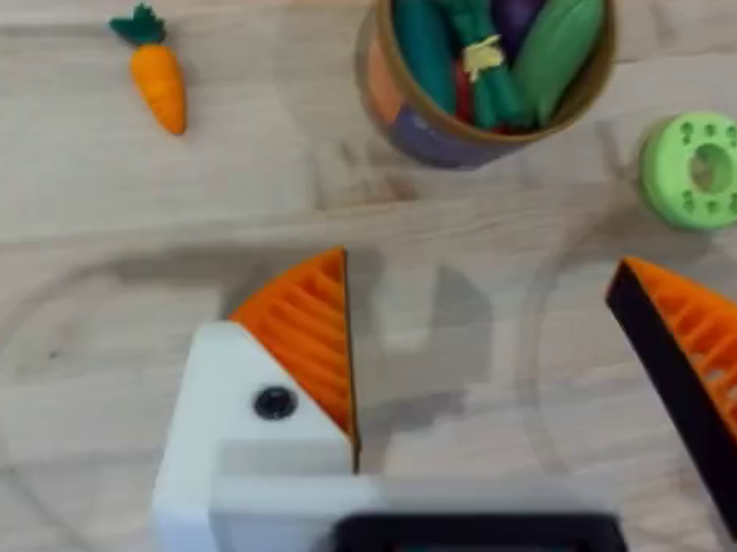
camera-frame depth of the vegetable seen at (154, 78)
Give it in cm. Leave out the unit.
36.6
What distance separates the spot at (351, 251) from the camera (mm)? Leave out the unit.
396
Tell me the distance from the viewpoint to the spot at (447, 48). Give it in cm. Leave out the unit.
34.6
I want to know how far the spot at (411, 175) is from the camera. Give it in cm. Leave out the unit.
41.3
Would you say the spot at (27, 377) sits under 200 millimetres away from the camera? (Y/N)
N.
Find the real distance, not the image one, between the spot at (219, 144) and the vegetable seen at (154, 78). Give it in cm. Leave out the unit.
5.8
